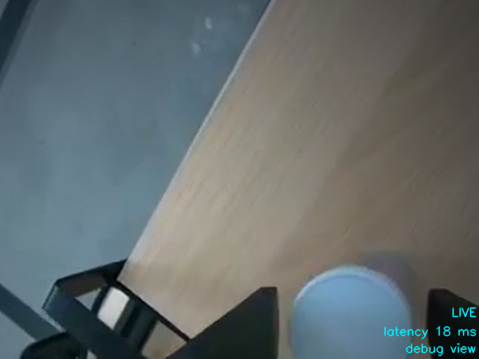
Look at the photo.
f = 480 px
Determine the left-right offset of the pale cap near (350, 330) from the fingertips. left: 0.2 cm
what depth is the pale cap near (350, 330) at 9.6 cm
